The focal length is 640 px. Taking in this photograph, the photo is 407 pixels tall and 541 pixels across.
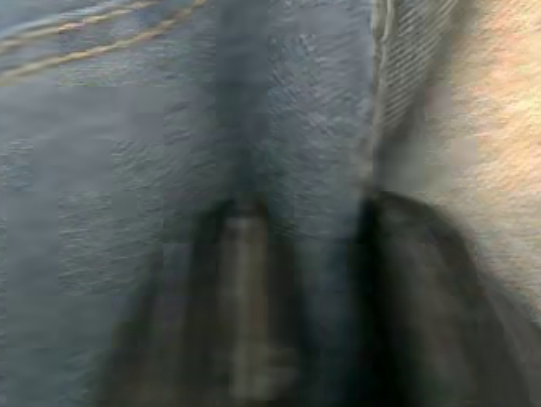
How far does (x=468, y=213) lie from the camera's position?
0.093 meters

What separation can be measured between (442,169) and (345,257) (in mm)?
21

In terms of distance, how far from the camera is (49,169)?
0.098 meters

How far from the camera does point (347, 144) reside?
87 millimetres

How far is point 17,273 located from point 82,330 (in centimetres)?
1.3

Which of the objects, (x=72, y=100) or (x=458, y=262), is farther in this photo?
(x=72, y=100)

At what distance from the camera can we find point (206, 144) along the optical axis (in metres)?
0.095

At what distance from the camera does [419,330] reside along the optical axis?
6.9 centimetres

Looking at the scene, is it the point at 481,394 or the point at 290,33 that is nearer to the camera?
the point at 481,394

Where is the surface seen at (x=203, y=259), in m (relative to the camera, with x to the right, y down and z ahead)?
(-0.008, 0.006, 0.076)

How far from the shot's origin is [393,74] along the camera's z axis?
0.090 metres

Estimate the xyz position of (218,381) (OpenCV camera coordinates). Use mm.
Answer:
(-5, 17, 63)

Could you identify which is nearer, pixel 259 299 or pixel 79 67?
pixel 259 299

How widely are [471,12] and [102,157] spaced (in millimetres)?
59

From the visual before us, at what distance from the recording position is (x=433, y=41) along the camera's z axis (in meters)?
0.091

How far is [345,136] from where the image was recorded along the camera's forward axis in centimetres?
8.7

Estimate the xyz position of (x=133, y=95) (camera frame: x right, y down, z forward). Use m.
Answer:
(-0.021, -0.017, 0.098)

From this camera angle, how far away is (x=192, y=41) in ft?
0.318

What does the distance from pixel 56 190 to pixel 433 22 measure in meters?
0.061

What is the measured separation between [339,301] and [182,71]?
0.042 metres
